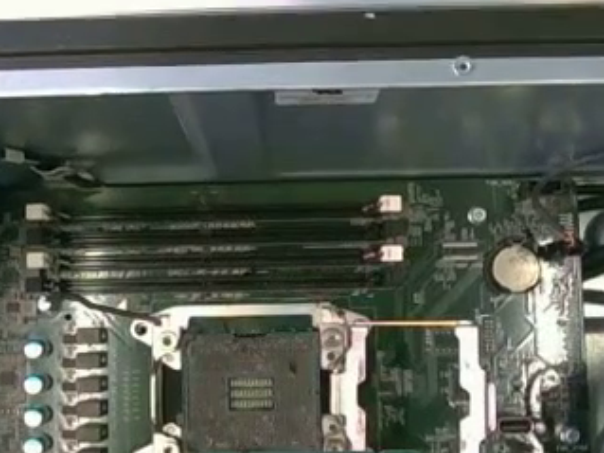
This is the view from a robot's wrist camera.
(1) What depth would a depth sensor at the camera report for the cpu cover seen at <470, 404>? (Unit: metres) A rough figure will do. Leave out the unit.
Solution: 0.32
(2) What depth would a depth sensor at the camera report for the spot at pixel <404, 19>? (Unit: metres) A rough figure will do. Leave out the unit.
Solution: 0.18
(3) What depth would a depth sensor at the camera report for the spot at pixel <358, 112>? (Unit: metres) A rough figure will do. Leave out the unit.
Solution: 0.24
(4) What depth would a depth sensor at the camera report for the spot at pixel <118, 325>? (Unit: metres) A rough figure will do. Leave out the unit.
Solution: 0.32
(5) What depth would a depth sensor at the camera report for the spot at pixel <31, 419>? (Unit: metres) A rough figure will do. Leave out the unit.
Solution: 0.31
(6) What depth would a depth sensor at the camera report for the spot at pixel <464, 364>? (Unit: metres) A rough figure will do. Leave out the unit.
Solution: 0.32
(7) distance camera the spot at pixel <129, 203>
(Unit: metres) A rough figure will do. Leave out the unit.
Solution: 0.33
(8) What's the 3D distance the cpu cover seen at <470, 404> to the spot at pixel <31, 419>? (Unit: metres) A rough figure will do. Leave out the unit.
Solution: 0.19
